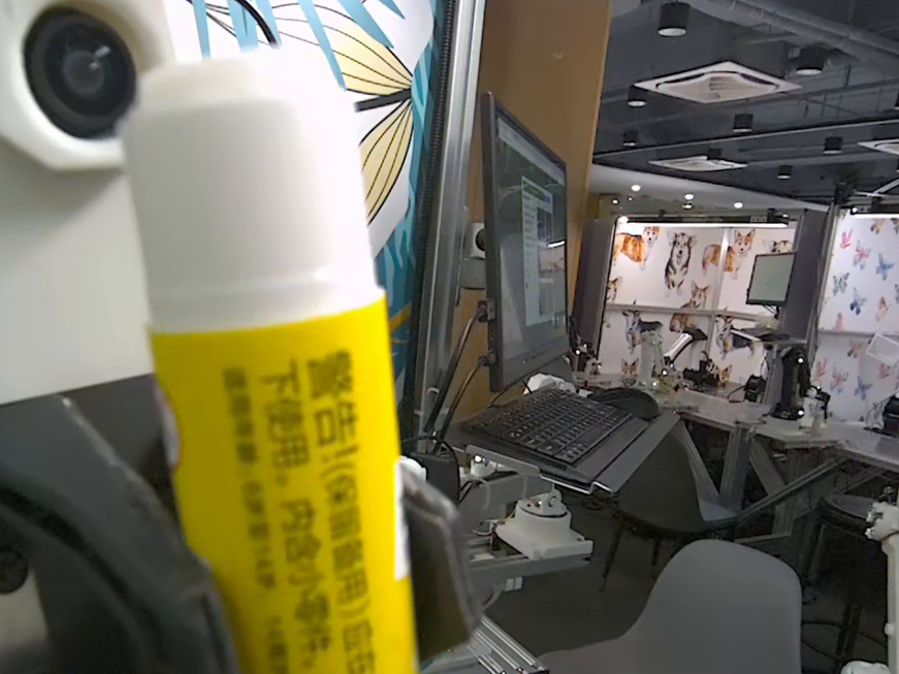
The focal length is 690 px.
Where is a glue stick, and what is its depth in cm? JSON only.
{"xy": [270, 334], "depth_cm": 6.0}
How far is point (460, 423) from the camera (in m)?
0.760
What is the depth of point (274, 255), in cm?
5.9
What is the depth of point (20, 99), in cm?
11.4
